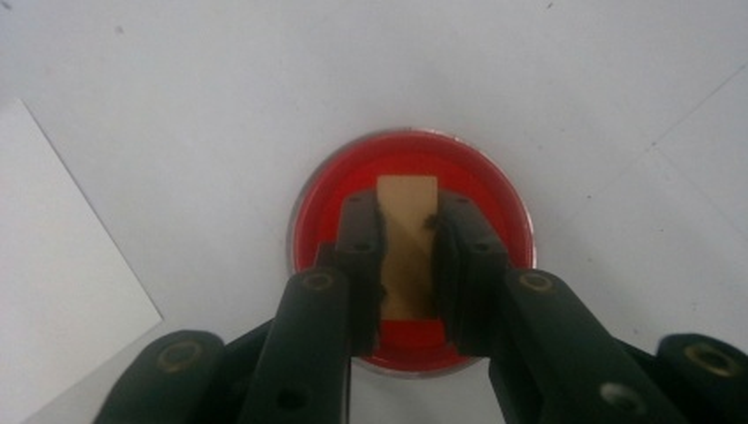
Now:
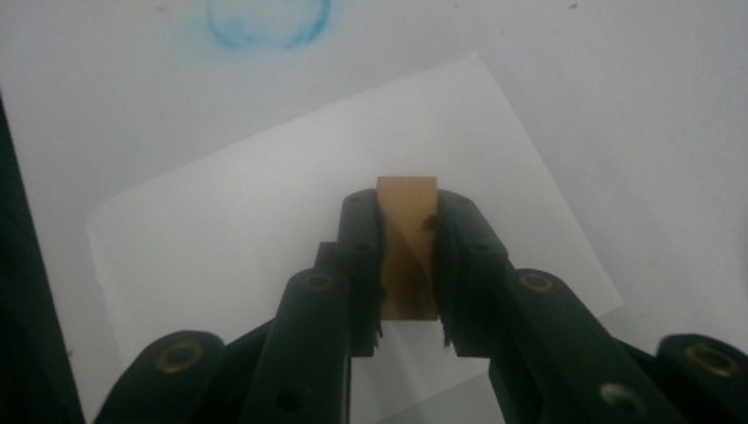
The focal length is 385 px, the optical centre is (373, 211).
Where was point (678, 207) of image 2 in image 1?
[218, 213]
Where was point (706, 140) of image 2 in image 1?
[245, 141]
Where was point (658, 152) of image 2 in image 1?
[200, 163]
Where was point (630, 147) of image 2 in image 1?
[173, 164]
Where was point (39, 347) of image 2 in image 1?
out of view
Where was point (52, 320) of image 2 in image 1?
out of view
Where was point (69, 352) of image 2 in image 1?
out of view
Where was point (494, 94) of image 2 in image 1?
[38, 139]
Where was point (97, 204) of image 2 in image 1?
out of view
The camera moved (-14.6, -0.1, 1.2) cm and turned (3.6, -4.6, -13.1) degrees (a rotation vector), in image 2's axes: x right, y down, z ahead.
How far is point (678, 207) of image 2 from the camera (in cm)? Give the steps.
Same point in image 1: (218, 213)
Lens distortion: small
With the camera's turn undone = (218, 213) rotated by (-3.6, 4.6, 13.1) degrees = (253, 206)
Disparity in x = 253 - 678 = -425 px
Pixels from centre = 253 - 373 = -120 px
Depth = (focal length * move right - pixels from centre * move ahead) / disparity = (385 * (-14.6) - (-120) * 1.2) / (-425) = (-5621 - (-144)) / (-425) = -5477 / (-425) = 12.9 cm
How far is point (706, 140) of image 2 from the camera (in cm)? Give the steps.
Same point in image 1: (245, 141)
Lens distortion: small
With the camera's turn undone = (245, 141) rotated by (-3.6, 4.6, 13.1) degrees = (295, 144)
Disparity in x = 295 - 706 = -411 px
Pixels from centre = 295 - 373 = -78 px
Depth = (focal length * move right - pixels from centre * move ahead) / disparity = (385 * (-14.6) - (-78) * 1.2) / (-411) = (-5621 - (-93.6)) / (-411) = -5527.4 / (-411) = 13.4 cm
